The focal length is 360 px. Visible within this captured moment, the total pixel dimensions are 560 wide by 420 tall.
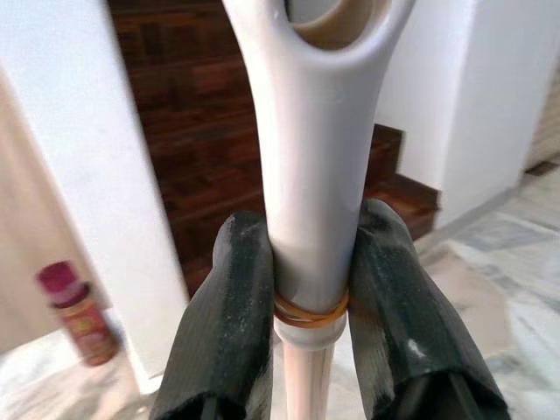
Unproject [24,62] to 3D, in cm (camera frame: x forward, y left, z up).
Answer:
(48.9, 35.8, 19.9)

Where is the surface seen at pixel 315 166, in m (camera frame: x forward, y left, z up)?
(0.066, -0.006, 0.008)

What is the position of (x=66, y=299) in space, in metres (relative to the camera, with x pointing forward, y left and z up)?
(0.888, 0.547, -0.229)

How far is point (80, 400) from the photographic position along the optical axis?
91.8 centimetres

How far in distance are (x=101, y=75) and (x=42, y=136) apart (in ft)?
0.423

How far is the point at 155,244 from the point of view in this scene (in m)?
0.706

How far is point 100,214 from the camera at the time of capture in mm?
630

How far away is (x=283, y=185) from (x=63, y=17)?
57.9cm

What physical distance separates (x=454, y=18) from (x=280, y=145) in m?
1.137

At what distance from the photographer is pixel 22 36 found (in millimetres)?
476

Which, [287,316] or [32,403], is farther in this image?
[32,403]

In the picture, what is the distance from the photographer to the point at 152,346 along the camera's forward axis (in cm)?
79.7

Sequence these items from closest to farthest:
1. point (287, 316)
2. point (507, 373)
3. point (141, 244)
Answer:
point (287, 316)
point (141, 244)
point (507, 373)

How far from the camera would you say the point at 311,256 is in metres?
0.077

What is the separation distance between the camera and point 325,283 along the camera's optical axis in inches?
3.26

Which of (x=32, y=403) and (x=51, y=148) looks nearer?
(x=51, y=148)

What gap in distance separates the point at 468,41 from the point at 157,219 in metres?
0.925

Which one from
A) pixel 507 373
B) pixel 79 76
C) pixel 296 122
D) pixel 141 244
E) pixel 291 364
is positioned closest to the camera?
pixel 296 122

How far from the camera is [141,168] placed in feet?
2.083

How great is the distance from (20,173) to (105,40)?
55.7 cm

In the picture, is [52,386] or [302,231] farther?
[52,386]

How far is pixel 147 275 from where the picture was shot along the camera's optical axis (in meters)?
0.725

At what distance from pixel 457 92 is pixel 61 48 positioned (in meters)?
0.985
